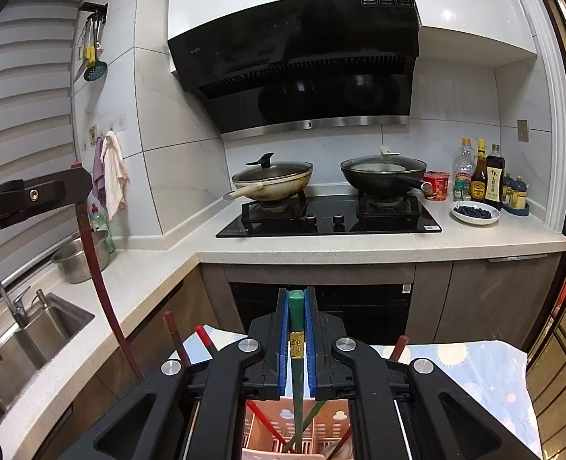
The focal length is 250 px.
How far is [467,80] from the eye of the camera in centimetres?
78.4

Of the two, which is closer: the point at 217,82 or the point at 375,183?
the point at 375,183

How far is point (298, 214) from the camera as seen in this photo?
0.939m

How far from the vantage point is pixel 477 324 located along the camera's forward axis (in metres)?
0.636

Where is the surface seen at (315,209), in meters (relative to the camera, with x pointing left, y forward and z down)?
(-0.127, 0.974, -0.080)

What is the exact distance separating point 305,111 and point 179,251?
0.757m

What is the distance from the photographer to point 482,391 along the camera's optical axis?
0.240 m

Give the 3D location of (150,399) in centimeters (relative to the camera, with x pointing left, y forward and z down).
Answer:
(4.0, 5.3, 4.9)

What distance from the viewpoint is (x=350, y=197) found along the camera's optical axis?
106.7 centimetres

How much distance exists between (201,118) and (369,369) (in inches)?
46.50

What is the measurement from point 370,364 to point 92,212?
1142 mm

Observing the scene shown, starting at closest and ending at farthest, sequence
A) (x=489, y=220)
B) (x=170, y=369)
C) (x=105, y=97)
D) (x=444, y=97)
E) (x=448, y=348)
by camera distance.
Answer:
(x=170, y=369)
(x=448, y=348)
(x=489, y=220)
(x=105, y=97)
(x=444, y=97)

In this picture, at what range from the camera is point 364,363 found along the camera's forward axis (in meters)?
0.067

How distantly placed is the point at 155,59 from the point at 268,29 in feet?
1.410

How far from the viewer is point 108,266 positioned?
764mm

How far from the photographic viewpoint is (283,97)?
3.115 ft

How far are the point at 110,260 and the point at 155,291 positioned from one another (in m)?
0.415

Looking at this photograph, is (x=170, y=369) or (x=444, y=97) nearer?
(x=170, y=369)

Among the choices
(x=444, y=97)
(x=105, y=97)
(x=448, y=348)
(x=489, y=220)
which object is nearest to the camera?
(x=448, y=348)

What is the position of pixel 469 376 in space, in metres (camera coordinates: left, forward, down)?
(-0.310, 0.275, 0.247)

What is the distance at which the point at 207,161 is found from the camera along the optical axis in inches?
43.10

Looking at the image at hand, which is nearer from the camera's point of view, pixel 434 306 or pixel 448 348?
pixel 448 348

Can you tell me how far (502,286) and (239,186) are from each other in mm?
991
